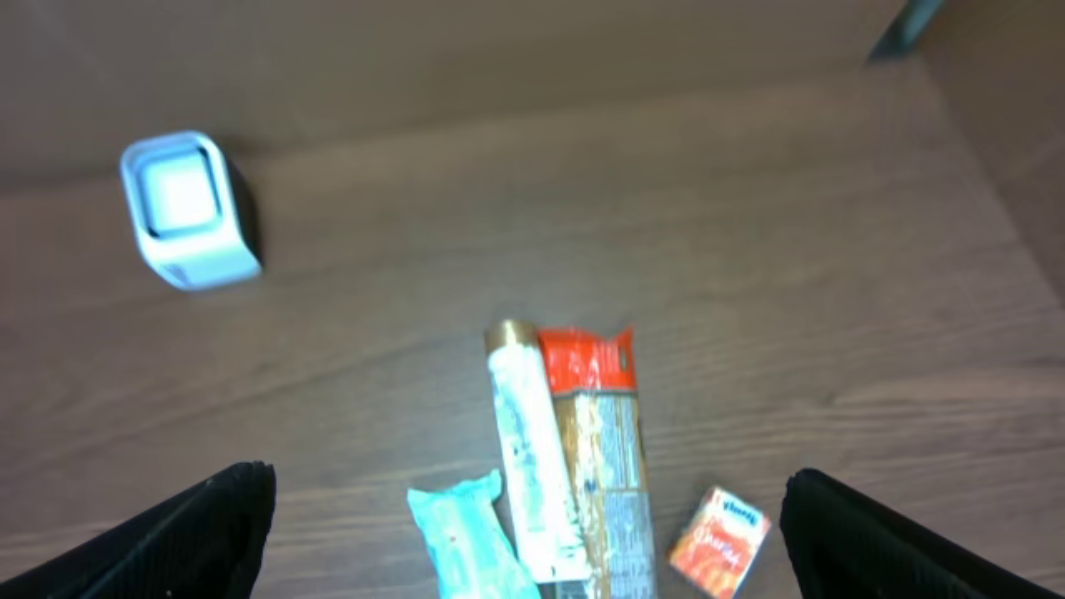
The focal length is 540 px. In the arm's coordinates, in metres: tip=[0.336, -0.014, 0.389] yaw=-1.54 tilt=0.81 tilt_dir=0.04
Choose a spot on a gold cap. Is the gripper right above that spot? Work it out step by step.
Gold cap: at (511, 331)
Going straight down, the gripper lands at: (534, 509)
Offset right in the picture ≈ -0.021 m
Offset up in the picture ≈ 0.146 m
Picture right, in the arm's axes = (cos(yaw), sin(yaw)) = (cos(-1.54), sin(-1.54)) = (0.031, -1.000)
Picture up, in the arm's axes = (-sin(yaw), cos(yaw)) = (1.000, 0.031)
Move = offset right × picture right + offset up × picture up = -0.021 × (0.031, -1.000) + 0.146 × (1.000, 0.031) = (0.145, 0.026) m
Target = tip + move = (0.336, -0.014) + (0.145, 0.026) = (0.481, 0.012) m
Distance to move = √(0.145² + 0.026²) = 0.147 m
Lined up (within 0.02 m)? 0.147 ≥ 0.02, so no
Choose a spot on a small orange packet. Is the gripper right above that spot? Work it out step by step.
Small orange packet: at (711, 556)
Going straight down, the gripper lands at: (534, 509)
Offset right in the picture ≈ 0.139 m
Offset up in the picture ≈ -0.033 m
Picture right, in the arm's axes = (cos(yaw), sin(yaw)) = (cos(-1.54), sin(-1.54)) = (0.031, -1.000)
Picture up, in the arm's axes = (-sin(yaw), cos(yaw)) = (1.000, 0.031)
Move = offset right × picture right + offset up × picture up = 0.139 × (0.031, -1.000) + (-0.033) × (1.000, 0.031) = (-0.029, -0.140) m
Target = tip + move = (0.336, -0.014) + (-0.029, -0.140) = (0.307, -0.154) m
Distance to move = √((-0.029)² + (-0.140)²) = 0.143 m
Lined up (within 0.02 m)? 0.143 ≥ 0.02, so no
